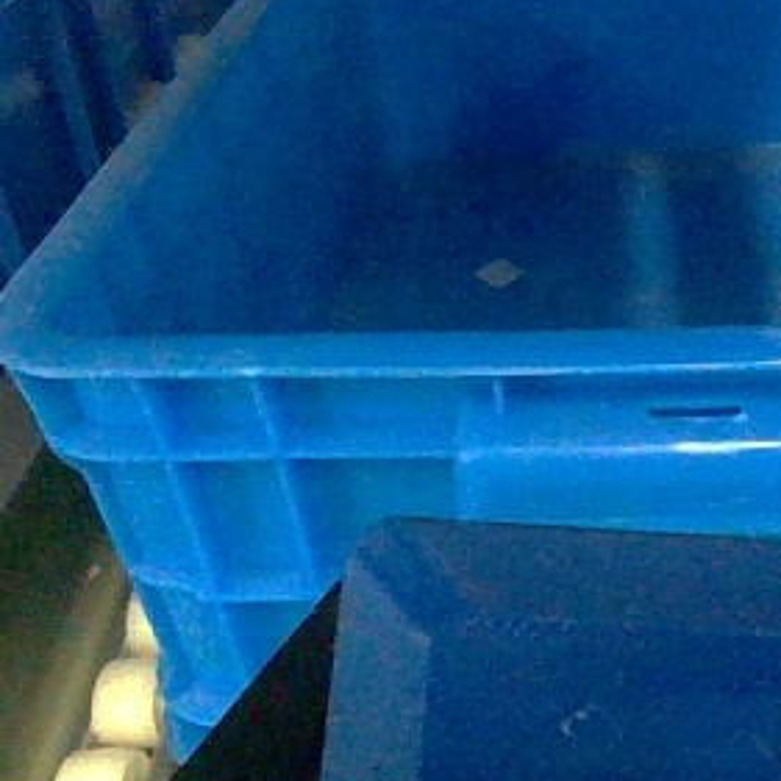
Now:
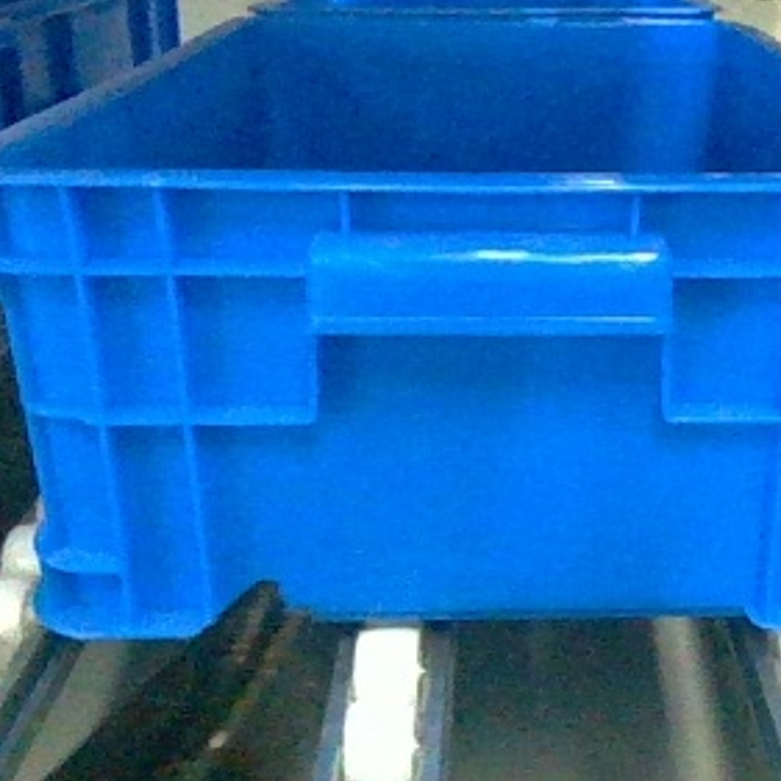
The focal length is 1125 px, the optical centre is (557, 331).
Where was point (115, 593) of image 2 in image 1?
hidden
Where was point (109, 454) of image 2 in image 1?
[228, 624]
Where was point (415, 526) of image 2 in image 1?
hidden
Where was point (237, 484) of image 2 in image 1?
hidden
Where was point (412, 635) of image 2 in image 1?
hidden
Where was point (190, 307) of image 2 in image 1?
[308, 481]
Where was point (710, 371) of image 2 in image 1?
out of view
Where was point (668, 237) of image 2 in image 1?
out of view
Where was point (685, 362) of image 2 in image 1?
out of view
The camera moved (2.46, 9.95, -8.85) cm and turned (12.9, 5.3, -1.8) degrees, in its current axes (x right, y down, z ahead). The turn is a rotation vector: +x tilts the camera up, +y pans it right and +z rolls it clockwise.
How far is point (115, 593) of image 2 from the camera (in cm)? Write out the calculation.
Match in image 1: hidden, so can't triangulate
Depth by eye ≈ 37.3 cm
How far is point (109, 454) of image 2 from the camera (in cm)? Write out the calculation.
Match in image 1: (228, 624)
Lens distortion: small
Without the rotation = (228, 624) rotated by (-12.9, -5.3, 1.8) degrees = (60, 919)
Parallax in y = 919 - 454 = 465 px
Pixels from centre = 919 - 331 = 588 px
Depth = (focal length · move down - pixels from centre · move ahead) / parallax = (1125 · 9.95 - 588 · (-8.85)) / 465 = (11193.75 - (-5203.8)) / 465 = 16397.55 / 465 = 35.3 cm
